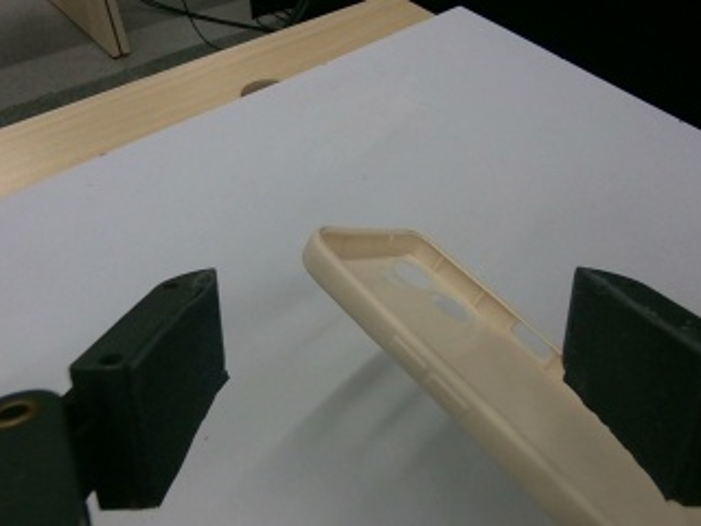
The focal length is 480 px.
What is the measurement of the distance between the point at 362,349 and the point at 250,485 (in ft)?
0.277

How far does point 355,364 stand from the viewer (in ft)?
0.810

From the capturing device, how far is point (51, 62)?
1.501 m

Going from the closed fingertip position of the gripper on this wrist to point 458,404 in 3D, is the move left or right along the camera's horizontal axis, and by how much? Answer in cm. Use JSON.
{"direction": "right", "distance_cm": 1.9}

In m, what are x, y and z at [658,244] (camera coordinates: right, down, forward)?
(0.208, -0.013, 0.317)

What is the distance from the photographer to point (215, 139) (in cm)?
34.2

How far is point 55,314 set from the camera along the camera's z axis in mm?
249

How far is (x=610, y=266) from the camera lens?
30.3 cm

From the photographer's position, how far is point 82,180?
30.7 cm

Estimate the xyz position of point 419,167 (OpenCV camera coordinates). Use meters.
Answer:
(0.050, -0.069, 0.343)

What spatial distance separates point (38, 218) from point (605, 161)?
39.6cm

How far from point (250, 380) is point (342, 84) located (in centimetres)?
26.5

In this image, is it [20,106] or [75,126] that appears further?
[20,106]

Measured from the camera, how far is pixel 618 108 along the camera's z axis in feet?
1.342

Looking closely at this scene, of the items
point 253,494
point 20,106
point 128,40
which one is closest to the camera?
point 253,494

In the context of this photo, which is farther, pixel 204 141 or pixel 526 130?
pixel 526 130

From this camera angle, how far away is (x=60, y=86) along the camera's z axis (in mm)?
1436

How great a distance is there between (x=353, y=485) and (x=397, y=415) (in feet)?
0.129

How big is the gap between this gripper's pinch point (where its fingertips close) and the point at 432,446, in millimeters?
140

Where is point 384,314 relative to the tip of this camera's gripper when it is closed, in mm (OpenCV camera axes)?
(-1, 8, 31)

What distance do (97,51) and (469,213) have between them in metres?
1.675

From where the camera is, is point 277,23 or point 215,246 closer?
point 215,246

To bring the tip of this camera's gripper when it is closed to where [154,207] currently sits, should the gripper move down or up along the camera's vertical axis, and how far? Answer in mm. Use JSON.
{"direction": "up", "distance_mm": 43}

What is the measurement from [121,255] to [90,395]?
0.233 meters

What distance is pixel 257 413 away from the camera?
0.227m

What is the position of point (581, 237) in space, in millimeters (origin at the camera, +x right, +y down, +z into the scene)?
(155, -17, 315)

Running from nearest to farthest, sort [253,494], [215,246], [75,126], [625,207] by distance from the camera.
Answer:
[253,494] < [215,246] < [625,207] < [75,126]
